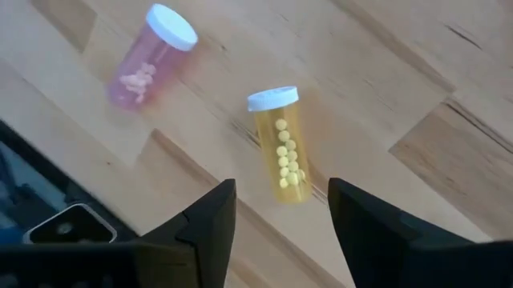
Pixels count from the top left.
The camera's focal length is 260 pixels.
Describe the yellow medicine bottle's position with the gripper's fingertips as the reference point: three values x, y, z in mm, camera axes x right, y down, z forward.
[-4, -40, 25]
